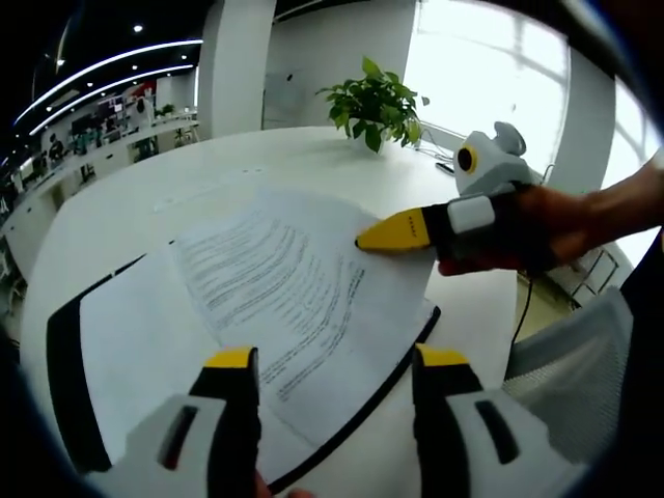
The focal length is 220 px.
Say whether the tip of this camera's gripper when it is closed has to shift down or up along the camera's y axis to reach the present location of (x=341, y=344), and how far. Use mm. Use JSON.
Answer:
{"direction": "down", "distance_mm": 24}

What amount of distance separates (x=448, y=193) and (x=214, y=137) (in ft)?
8.755

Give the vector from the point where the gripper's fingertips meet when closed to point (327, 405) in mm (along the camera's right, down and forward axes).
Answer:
(-9, 58, 17)

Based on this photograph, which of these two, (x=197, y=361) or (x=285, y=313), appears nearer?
(x=197, y=361)

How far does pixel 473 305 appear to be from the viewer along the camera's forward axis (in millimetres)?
237

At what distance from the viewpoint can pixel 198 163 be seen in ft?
1.732

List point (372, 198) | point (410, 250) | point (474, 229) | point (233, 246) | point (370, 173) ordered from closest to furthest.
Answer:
point (474, 229)
point (410, 250)
point (233, 246)
point (372, 198)
point (370, 173)

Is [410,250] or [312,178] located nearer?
[410,250]

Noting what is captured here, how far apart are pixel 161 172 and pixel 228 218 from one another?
43.0 cm

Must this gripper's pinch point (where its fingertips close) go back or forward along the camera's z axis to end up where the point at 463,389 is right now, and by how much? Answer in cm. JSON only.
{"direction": "back", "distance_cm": 5.6}

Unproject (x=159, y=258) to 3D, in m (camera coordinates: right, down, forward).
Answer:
(-0.229, 0.013, 0.218)

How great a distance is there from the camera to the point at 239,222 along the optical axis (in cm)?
29.7

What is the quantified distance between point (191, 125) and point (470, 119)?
283.0cm

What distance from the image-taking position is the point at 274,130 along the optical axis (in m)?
1.023

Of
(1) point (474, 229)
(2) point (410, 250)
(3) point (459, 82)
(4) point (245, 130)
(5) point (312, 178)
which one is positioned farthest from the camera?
(4) point (245, 130)

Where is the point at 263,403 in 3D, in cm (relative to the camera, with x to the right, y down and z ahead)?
(-5.3, 11.4, 12.6)

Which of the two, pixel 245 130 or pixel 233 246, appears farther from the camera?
pixel 245 130

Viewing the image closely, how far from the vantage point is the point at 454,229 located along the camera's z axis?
12.9 cm

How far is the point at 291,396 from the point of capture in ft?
0.441

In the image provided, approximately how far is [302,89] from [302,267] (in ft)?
10.378

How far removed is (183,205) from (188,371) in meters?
0.321

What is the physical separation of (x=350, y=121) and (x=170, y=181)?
24.08 inches

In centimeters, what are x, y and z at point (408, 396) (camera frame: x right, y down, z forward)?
(6.3, 12.6, 14.8)

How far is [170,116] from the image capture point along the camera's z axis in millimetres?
3089

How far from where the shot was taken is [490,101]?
1.361m

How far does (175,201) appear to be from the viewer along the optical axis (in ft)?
1.135

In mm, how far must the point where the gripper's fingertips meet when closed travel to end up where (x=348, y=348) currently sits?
64
